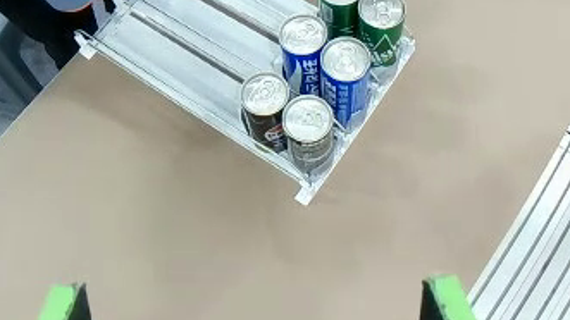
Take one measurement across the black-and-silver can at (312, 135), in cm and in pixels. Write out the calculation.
Physical span ≈ 4.7 cm
Endpoints: (286, 135), (333, 135)
Span in the image = 333 − 286 = 47 px
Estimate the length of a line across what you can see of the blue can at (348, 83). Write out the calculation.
Physical span ≈ 4.6 cm
Endpoints: (322, 83), (367, 83)
Span in the image = 367 − 322 = 45 px
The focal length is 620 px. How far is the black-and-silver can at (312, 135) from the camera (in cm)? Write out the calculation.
Depth = focal length × physical span / span in the image = 620 × 4.7 / 47 = 62.0 cm
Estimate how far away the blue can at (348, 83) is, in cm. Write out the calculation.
Depth = focal length × physical span / span in the image = 620 × 4.6 / 45 = 63.4 cm
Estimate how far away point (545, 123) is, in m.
0.72
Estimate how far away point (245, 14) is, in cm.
82.5
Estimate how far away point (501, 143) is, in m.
0.71
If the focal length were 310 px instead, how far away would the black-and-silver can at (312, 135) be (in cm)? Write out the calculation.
Depth = focal length × physical span / span in the image = 310 × 4.7 / 47 = 31.0 cm
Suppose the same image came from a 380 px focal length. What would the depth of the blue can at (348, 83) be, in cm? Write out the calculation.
Depth = focal length × physical span / span in the image = 380 × 4.6 / 45 = 38.8 cm
